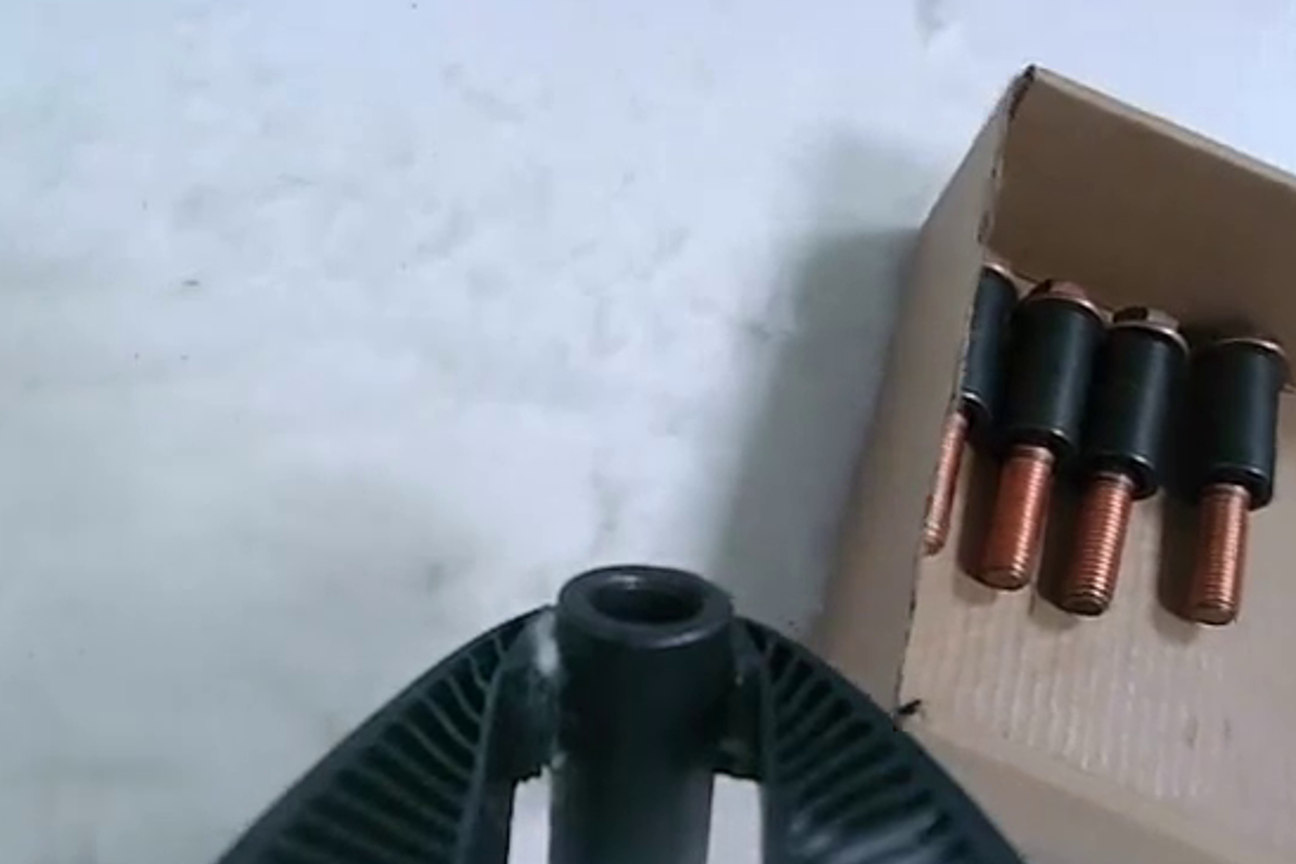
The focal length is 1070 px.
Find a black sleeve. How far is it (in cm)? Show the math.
Pixel: (645, 749)
Edges: (554, 740), (719, 748)
Apparent span = sqrt((719 - 554)**2 + (748 - 740)**2) = 165 px
Real span ~ 1.9 cm
Distance = focal length * real span / apparent span = 1070 * 1.9 / 165 = 12.3 cm
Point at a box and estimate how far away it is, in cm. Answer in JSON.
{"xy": [1140, 829], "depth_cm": 16.0}
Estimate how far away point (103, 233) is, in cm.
21.0
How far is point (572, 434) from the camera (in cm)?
21.5
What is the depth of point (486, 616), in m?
0.193
